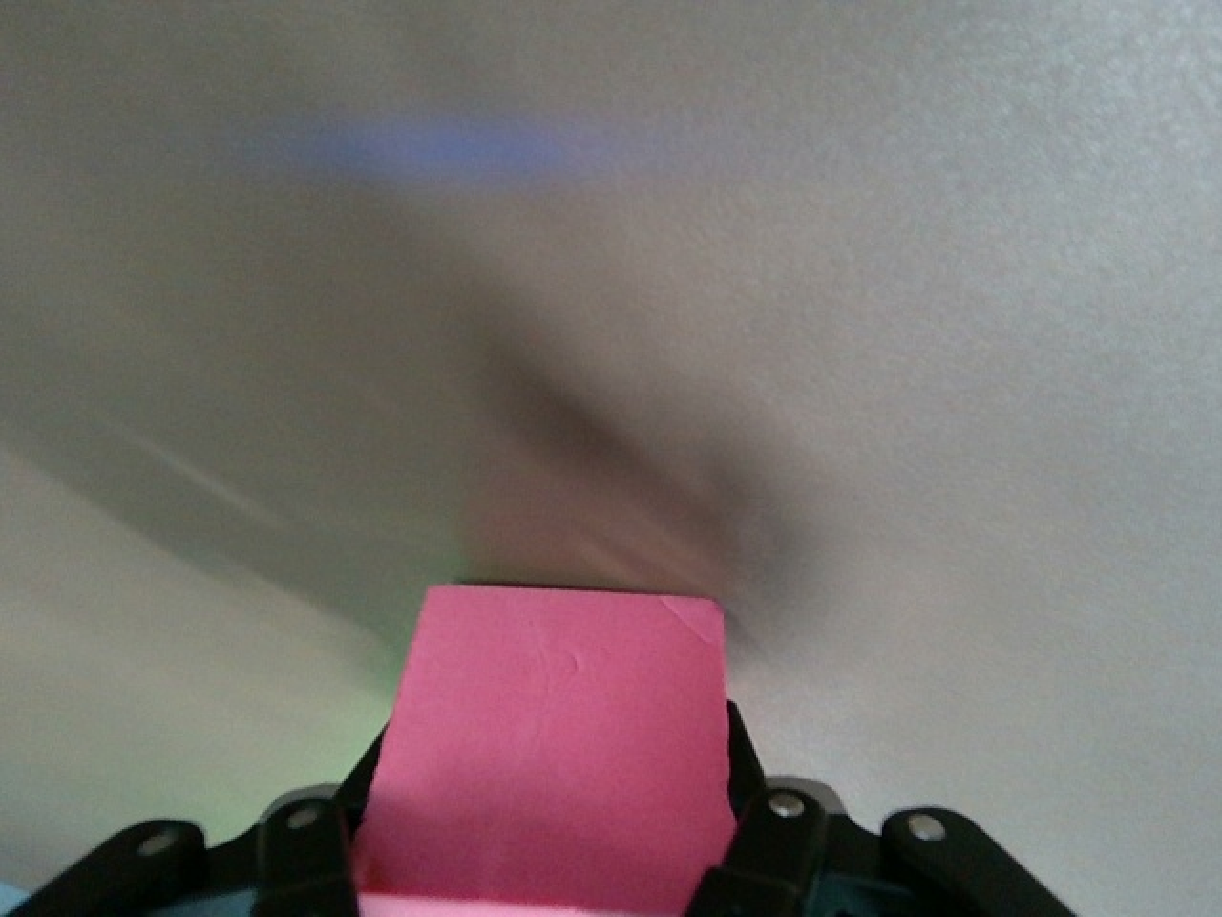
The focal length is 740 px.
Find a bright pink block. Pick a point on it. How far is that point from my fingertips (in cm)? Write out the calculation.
Where the fingertips would meet: at (566, 730), depth: about 16.4 cm
Bright pink block: at (554, 768), depth: about 12.0 cm
Ahead = object depth - fingertip depth = 12.0 - 16.4 = -4.4 cm
Right of the fingertips: about 0.1 cm
Down from the fingertips: about -1.0 cm
Straight-line distance = sqrt(ahead^2 + right^2 + down^2) = sqrt((-4.4)^2 + 0.1^2 + (-1.0)^2) = 4.5 cm
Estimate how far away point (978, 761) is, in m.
0.164
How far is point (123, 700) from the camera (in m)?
0.216
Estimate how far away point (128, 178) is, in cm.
11.1
